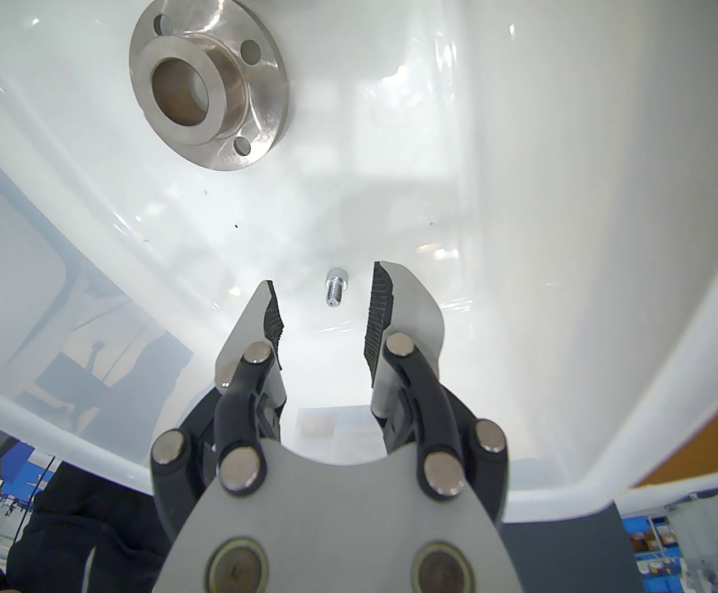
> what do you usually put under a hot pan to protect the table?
a trivet
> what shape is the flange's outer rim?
round
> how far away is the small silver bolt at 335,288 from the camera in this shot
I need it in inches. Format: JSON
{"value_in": 5.8}
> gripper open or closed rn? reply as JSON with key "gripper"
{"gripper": "open"}
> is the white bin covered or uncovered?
uncovered
